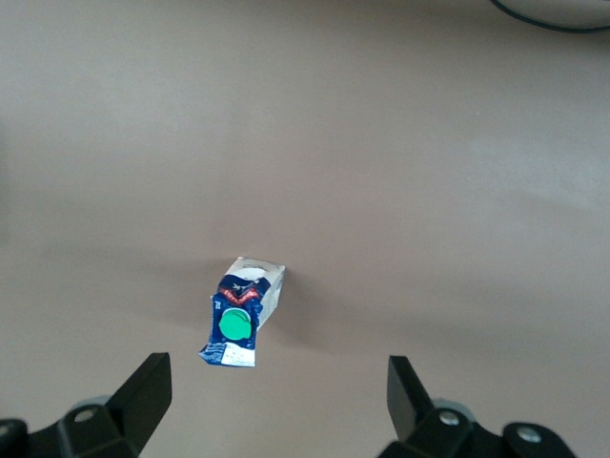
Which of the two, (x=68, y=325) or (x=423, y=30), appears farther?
(x=68, y=325)

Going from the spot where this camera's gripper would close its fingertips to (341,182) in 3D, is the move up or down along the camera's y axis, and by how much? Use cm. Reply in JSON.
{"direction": "up", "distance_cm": 13.2}

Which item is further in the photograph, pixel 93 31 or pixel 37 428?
pixel 37 428

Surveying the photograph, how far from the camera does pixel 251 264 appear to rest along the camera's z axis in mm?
539

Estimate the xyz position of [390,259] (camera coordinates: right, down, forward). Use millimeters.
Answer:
(129, 44, 573)

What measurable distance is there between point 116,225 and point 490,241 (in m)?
0.58

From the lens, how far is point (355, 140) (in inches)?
21.55

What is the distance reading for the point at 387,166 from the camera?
1.809ft

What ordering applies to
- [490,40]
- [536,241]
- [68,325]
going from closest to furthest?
[490,40] → [536,241] → [68,325]

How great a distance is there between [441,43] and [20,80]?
0.63 m

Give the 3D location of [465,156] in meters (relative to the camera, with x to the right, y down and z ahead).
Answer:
(0.235, -0.109, 0.545)

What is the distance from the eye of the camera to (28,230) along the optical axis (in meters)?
0.59

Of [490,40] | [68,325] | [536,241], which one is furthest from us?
[68,325]

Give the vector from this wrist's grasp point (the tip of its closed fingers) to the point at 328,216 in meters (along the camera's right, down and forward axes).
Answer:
(0.043, -0.082, 0.403)

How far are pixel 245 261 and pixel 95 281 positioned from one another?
0.26 meters

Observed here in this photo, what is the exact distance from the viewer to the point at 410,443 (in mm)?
95

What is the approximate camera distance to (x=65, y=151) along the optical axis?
566 mm

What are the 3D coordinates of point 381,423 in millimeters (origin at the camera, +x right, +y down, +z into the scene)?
(126, 325, 619)

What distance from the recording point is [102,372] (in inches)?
24.56

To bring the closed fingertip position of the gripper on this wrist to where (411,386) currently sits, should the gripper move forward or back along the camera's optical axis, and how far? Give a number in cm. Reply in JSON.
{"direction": "back", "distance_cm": 4.1}

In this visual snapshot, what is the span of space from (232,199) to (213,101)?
0.15 m

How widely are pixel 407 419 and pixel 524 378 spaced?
1.962 feet

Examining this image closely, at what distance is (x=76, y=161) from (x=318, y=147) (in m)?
0.38

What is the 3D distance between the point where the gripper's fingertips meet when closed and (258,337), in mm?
459

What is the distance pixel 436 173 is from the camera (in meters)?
0.55

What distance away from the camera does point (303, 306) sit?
1.940 feet
